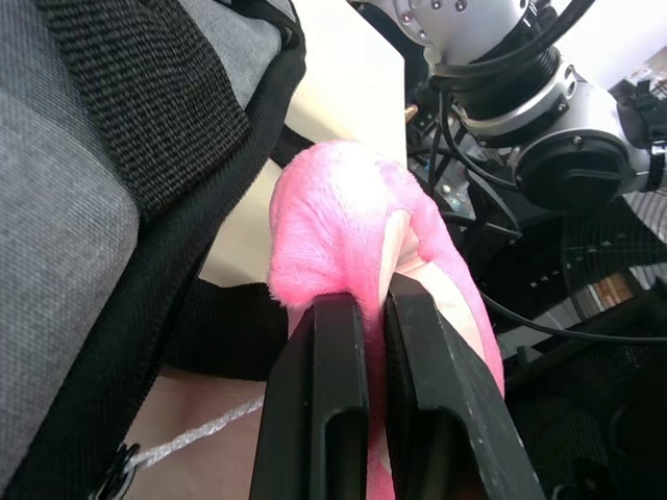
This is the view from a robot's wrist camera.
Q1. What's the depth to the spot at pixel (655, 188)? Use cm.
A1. Roughly 25.4 centimeters

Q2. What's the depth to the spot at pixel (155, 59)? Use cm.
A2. Roughly 9.0 centimeters

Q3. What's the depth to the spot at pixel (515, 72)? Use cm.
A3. Roughly 21.7 centimeters

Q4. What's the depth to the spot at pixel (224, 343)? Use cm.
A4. Roughly 13.4 centimeters

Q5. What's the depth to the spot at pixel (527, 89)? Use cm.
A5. Roughly 22.5 centimeters

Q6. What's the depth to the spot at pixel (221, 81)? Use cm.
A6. Roughly 10.8 centimeters

